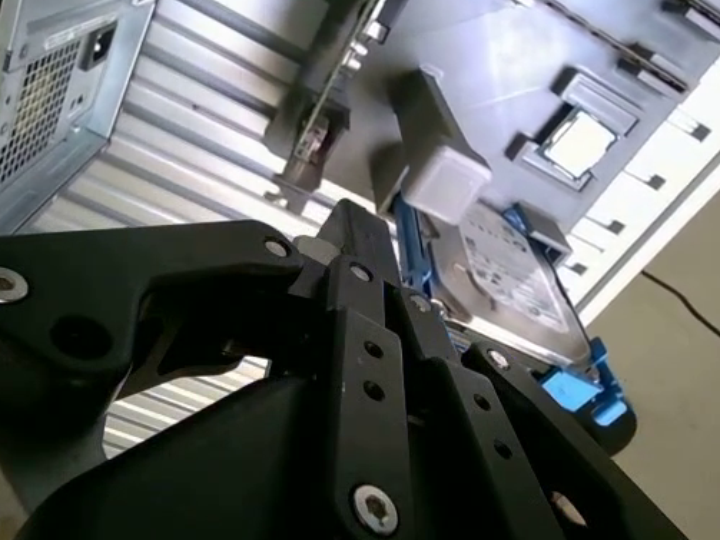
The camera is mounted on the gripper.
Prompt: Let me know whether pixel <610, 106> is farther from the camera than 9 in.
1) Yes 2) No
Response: 1) Yes

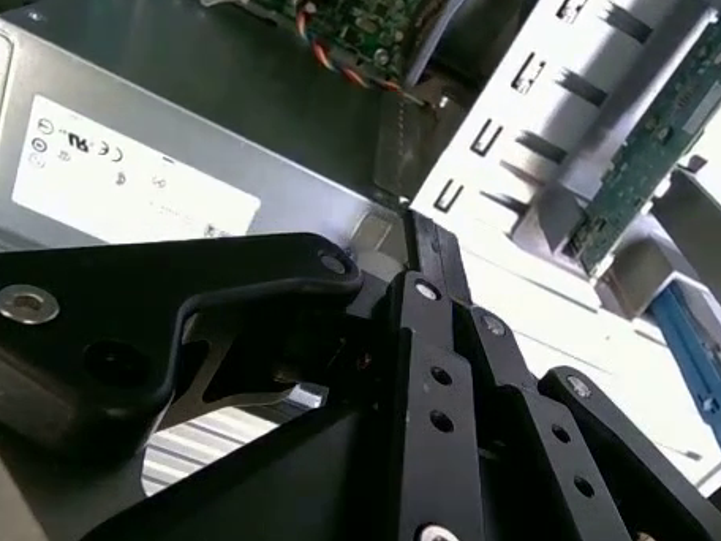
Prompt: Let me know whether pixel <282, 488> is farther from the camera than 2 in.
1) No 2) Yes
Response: 2) Yes

